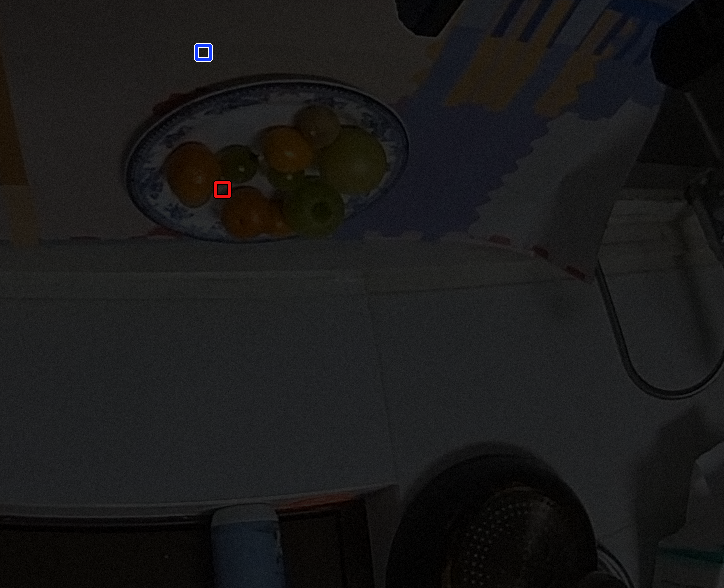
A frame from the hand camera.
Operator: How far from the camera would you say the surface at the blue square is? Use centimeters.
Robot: approx. 34.0 centimeters
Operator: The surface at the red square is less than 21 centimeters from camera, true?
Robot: nope
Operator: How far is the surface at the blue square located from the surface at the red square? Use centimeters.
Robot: approx. 15.8 centimeters
